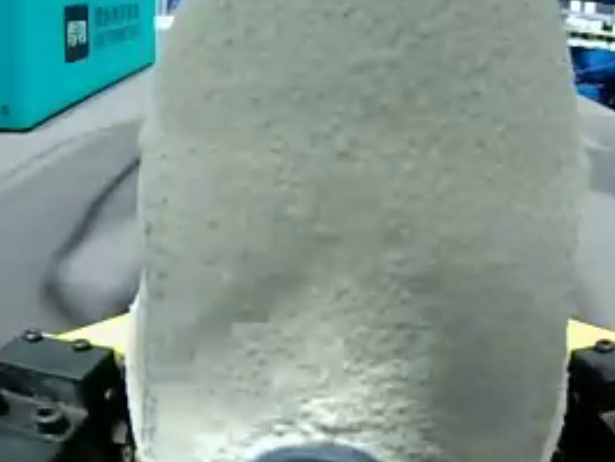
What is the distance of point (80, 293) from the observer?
7.20 inches

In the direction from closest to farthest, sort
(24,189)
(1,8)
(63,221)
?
(63,221), (24,189), (1,8)

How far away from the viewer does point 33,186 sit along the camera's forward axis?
0.271 m

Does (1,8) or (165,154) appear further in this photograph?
(1,8)

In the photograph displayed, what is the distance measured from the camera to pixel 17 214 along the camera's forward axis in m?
0.236

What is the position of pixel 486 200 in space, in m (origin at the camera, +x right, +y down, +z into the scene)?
(0.022, -0.003, 0.057)

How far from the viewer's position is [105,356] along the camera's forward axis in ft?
0.261

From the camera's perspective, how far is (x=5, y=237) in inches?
8.43

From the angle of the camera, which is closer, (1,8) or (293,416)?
(293,416)

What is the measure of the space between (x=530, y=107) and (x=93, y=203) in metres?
0.250

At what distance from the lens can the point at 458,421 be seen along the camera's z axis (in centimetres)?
6.1

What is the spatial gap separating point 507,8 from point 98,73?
0.524 metres

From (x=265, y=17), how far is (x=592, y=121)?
504mm

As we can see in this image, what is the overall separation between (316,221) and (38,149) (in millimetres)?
343

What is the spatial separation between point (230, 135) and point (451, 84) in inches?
1.10

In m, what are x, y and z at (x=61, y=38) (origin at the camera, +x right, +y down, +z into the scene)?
(-0.236, -0.166, 0.393)

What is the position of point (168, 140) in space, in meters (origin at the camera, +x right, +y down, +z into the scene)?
(-0.018, -0.011, 0.062)

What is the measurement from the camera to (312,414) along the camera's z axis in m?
0.061

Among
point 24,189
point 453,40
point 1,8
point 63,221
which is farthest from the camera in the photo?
point 1,8

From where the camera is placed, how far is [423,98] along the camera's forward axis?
56mm

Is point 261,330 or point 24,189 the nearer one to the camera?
point 261,330

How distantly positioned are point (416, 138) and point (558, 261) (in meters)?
0.026

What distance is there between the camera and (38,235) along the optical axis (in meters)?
0.220
